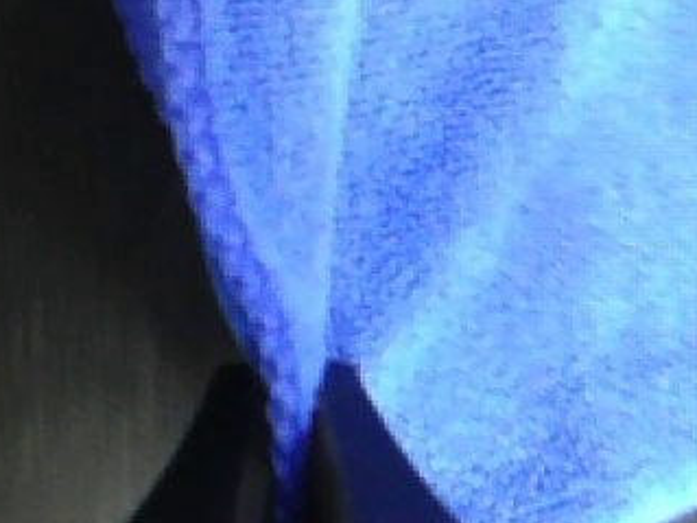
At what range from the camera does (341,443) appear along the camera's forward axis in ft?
0.323

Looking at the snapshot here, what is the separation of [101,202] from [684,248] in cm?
8.5

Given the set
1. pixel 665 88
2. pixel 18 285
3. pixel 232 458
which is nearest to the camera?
pixel 232 458

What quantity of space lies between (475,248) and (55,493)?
6.2 cm

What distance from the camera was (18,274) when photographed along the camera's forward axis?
0.122 metres

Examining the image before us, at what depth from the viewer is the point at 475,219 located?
13.9 cm

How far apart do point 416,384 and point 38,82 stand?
0.202 ft

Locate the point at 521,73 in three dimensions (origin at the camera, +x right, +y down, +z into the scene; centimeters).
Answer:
(2.2, -2.4, 13.6)

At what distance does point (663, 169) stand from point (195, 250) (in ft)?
0.220

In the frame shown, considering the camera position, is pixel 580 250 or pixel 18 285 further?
pixel 580 250

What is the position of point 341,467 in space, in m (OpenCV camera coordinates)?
(-0.001, 0.017, 0.094)

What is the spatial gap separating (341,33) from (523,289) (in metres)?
0.046

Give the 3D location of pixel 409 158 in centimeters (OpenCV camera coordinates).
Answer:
(0.8, -1.3, 13.2)

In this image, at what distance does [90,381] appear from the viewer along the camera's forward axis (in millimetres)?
133

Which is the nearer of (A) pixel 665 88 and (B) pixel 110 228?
(B) pixel 110 228

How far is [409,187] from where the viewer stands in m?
0.133

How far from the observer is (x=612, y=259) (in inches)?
6.04

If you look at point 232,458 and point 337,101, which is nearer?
point 232,458

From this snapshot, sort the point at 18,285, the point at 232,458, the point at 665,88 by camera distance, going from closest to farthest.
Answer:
the point at 232,458, the point at 18,285, the point at 665,88

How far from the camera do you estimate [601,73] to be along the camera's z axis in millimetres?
143

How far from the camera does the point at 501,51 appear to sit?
0.134m

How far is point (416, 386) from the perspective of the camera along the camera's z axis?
14.2cm
